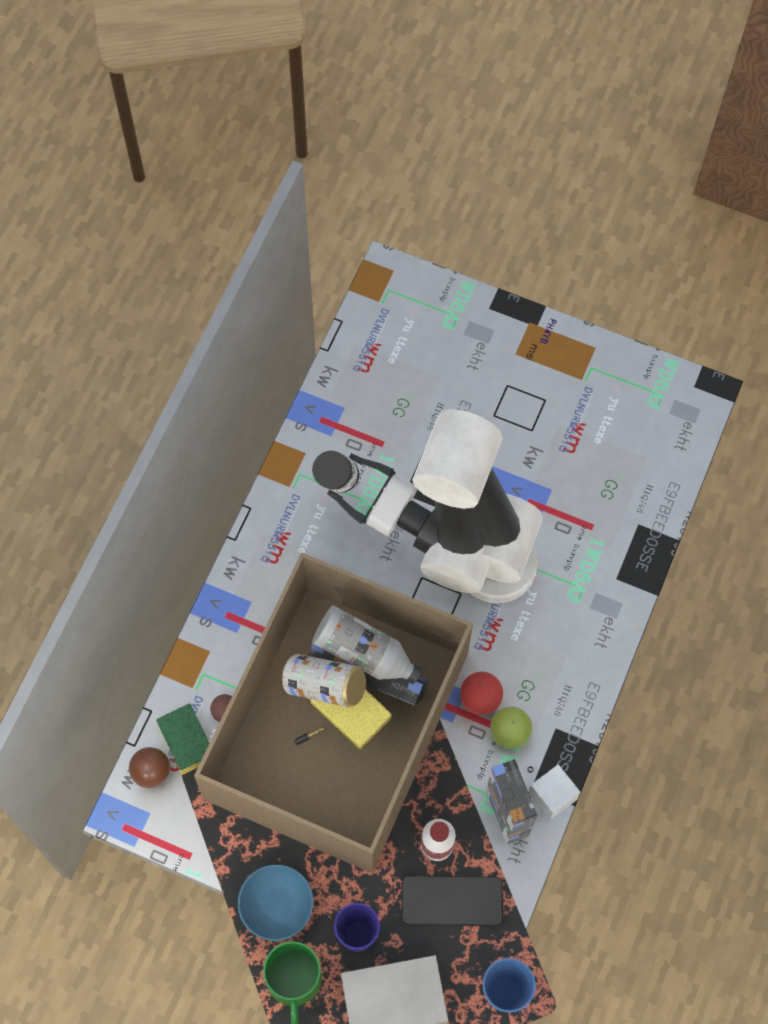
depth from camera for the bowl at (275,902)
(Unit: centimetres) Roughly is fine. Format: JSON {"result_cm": 292}
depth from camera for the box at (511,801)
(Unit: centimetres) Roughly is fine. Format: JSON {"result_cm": 281}
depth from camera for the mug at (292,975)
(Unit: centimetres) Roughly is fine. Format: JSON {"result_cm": 288}
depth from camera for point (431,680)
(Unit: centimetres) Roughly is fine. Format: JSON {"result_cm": 305}
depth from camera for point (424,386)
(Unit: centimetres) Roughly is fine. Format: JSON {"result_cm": 325}
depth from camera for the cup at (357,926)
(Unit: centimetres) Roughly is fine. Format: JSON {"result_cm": 290}
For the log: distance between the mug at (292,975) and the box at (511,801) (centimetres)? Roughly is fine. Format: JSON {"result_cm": 45}
